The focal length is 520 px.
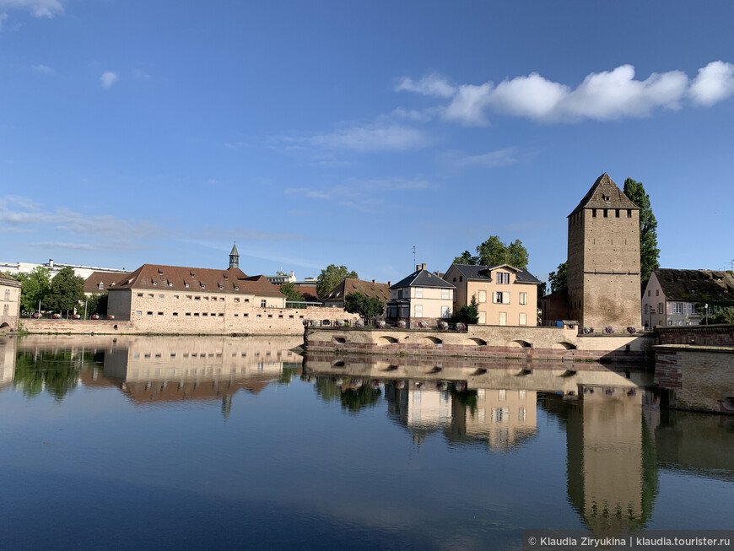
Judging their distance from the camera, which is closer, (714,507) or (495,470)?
(714,507)

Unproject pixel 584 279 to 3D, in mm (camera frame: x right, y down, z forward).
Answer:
(20771, 403, 50125)

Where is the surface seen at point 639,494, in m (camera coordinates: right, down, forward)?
(6.45, 5.20, 12.42)

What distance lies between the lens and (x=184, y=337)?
199 ft

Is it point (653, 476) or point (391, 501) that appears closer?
point (391, 501)

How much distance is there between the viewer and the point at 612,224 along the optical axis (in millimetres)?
50281

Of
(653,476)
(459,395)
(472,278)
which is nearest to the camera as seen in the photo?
(653,476)

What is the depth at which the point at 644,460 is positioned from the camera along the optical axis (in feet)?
50.2

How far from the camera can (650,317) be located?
56.5 metres

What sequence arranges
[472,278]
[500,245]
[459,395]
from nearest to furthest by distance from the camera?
[459,395] < [472,278] < [500,245]

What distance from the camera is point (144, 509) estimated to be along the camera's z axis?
416 inches

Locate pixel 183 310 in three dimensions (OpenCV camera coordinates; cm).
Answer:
(-2247, 434, 6419)

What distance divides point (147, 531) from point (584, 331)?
150 ft

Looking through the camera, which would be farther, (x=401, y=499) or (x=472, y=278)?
(x=472, y=278)

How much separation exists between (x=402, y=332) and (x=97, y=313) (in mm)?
47863

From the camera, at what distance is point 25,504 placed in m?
10.6

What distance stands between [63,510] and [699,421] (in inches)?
862

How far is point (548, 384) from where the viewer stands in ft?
105

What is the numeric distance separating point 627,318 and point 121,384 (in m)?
44.0

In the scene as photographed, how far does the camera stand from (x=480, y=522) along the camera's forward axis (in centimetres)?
1052

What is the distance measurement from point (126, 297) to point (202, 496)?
58.0 m

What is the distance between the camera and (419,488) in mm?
12391

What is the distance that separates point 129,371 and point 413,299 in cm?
2666
